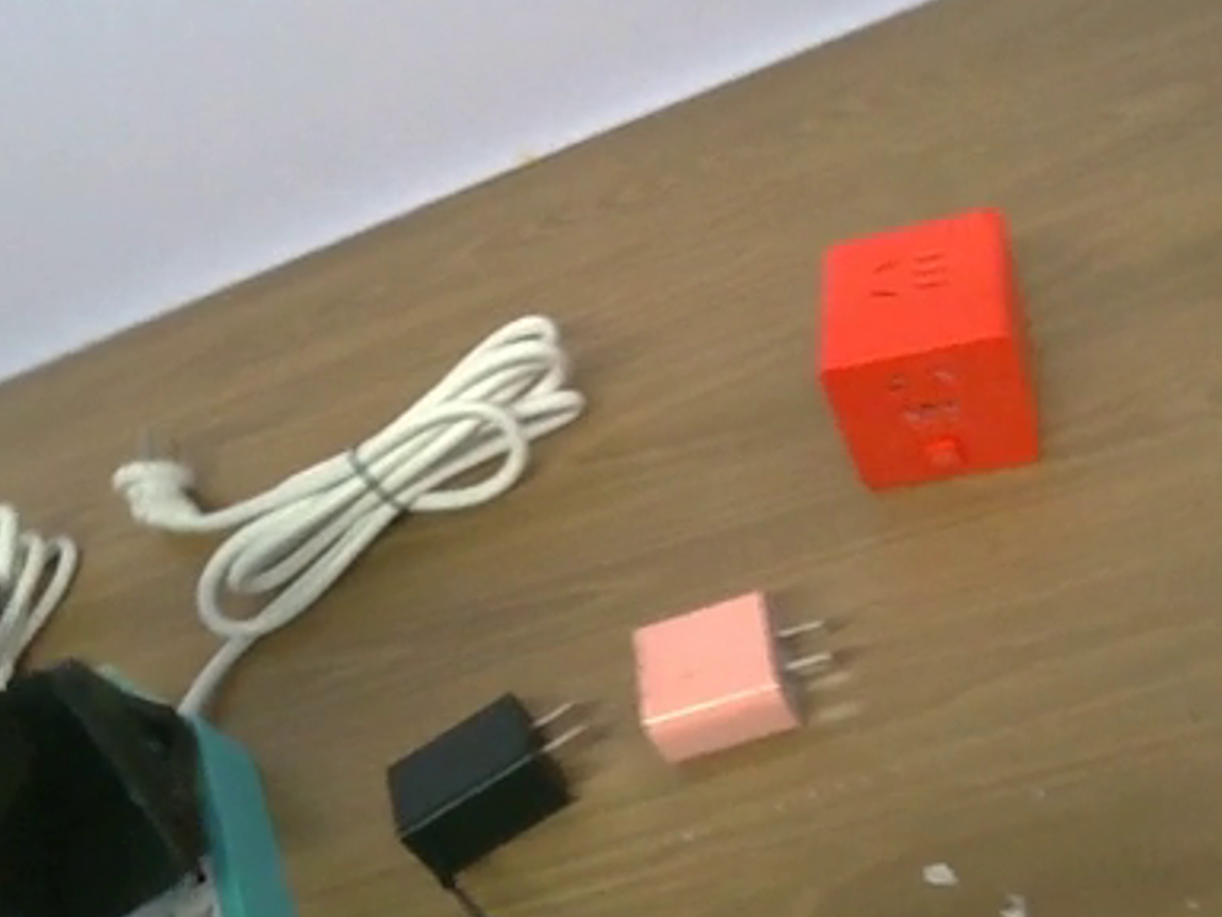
If every pixel's x is replaced by the image width minus x, which side of the red cube at pixel x=921, y=329 does the plug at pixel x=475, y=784 land on, right or left?
=> Right
Sweeping your eyes right to left across the picture, which one do you see second, the plug or the red cube at pixel x=921, y=329?
=> The plug
